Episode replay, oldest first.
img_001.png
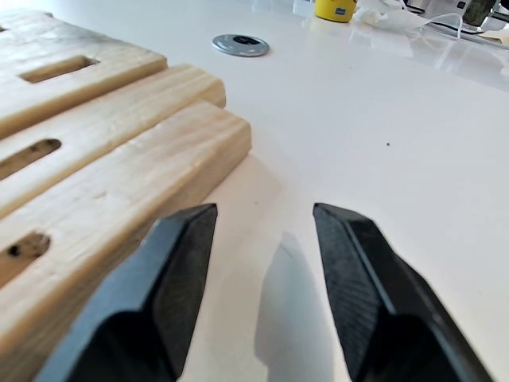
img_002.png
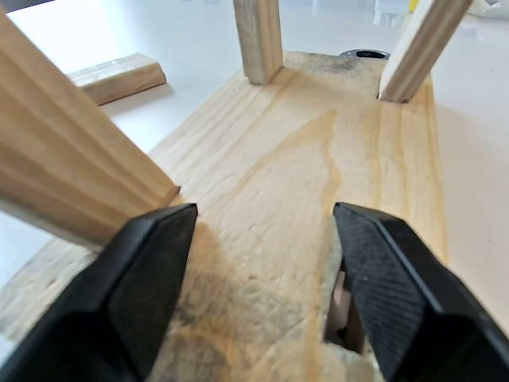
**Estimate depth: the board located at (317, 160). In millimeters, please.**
124

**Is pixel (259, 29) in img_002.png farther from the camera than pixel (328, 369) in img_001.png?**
Yes

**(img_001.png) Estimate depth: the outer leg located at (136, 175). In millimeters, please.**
92

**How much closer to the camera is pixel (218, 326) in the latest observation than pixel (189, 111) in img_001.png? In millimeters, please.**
47

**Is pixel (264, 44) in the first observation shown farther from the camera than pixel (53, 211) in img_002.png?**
Yes

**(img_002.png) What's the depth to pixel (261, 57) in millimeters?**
166

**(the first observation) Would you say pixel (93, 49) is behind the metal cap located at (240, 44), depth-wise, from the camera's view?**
No

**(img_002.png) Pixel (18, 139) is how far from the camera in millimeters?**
66

